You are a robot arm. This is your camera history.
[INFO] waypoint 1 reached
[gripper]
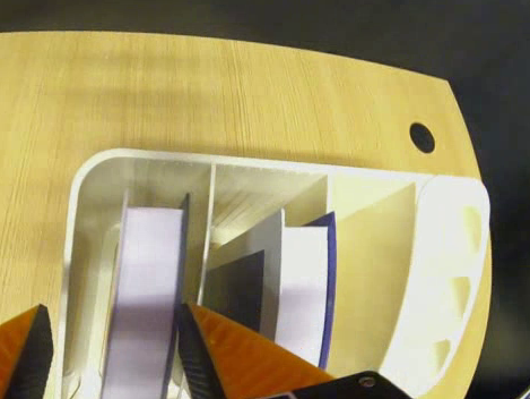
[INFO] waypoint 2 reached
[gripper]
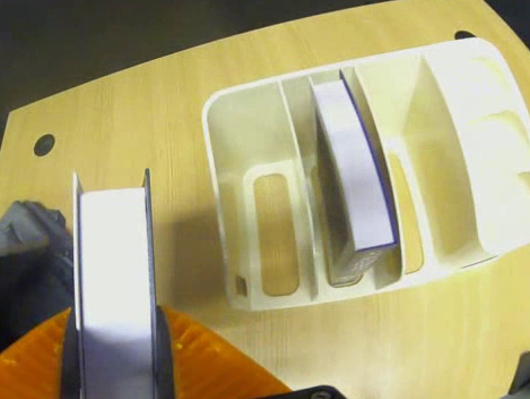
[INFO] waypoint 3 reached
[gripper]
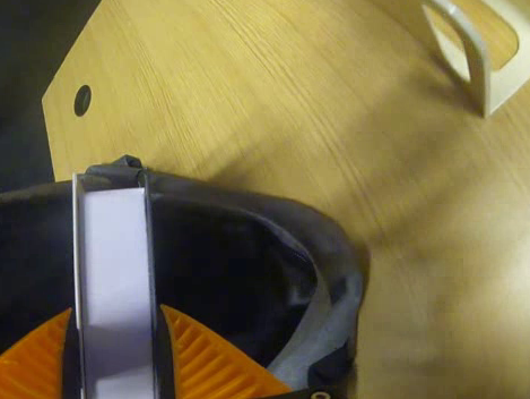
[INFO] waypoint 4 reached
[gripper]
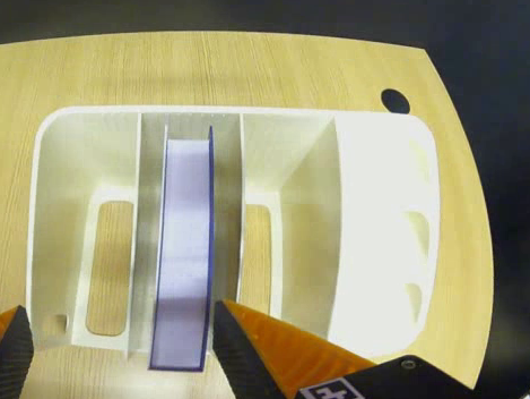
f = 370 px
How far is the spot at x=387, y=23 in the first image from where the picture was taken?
approximately 0.454 meters
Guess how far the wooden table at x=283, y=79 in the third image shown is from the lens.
approximately 0.308 meters
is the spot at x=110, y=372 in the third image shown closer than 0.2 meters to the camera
yes
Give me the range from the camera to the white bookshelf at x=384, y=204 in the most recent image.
approximately 0.307 meters
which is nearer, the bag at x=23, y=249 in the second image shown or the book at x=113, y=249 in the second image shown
the book
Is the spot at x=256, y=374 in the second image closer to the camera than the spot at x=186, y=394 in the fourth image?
yes
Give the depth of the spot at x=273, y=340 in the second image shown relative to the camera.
approximately 0.433 meters
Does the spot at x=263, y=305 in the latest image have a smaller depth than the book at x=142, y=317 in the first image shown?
no
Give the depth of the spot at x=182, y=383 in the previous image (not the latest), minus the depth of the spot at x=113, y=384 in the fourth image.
-0.246 meters
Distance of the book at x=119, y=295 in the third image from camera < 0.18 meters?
yes
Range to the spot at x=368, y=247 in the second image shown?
approximately 0.236 meters
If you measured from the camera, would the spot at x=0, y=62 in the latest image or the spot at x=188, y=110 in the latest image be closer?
the spot at x=188, y=110 in the latest image
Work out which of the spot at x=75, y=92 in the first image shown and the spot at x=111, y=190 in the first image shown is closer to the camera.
the spot at x=111, y=190 in the first image shown
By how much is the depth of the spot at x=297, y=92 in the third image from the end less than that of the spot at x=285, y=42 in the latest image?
0.194 meters
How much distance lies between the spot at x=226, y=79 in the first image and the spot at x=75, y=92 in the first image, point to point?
approximately 0.208 meters
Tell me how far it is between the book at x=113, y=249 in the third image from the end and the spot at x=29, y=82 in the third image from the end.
approximately 0.686 meters
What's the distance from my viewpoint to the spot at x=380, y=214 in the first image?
approximately 0.313 meters
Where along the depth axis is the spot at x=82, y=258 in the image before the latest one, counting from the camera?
approximately 0.135 meters
